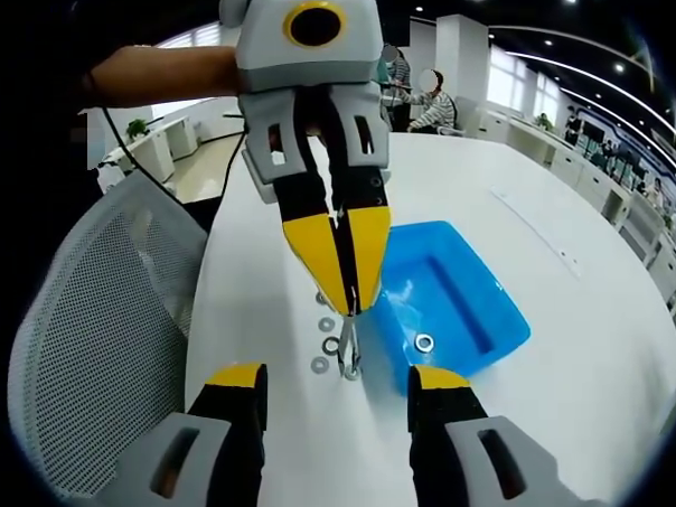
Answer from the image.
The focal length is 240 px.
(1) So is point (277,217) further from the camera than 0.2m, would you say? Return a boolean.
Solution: true
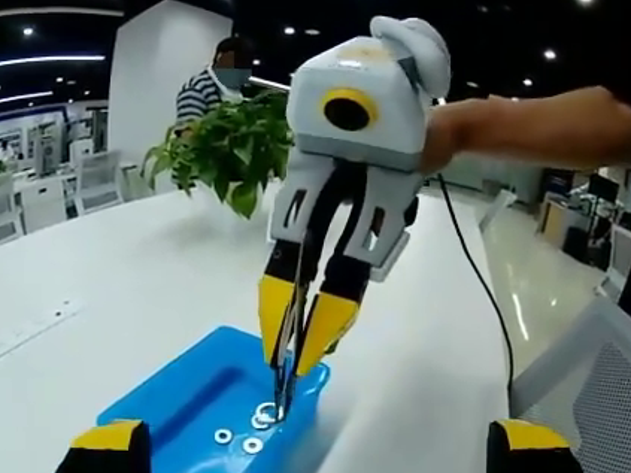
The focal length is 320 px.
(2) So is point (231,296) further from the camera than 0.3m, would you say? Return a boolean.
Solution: true
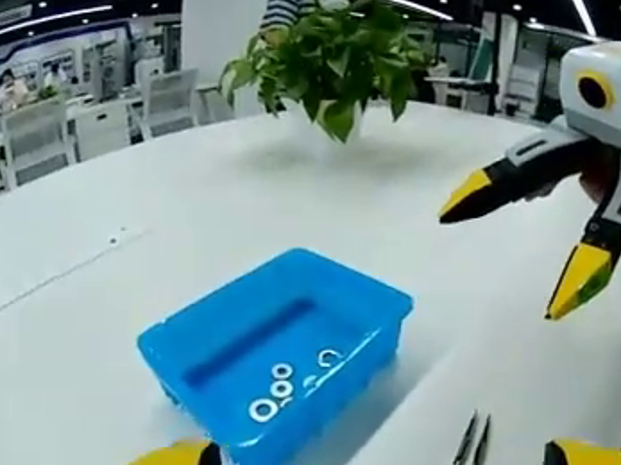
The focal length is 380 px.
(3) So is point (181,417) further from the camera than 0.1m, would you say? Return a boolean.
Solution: true
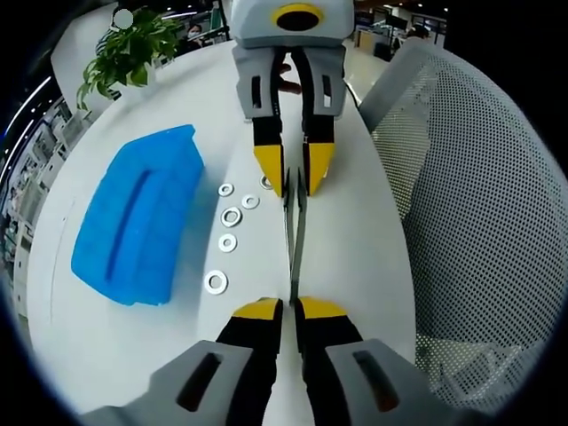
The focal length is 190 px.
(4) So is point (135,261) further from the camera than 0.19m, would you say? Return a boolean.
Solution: false
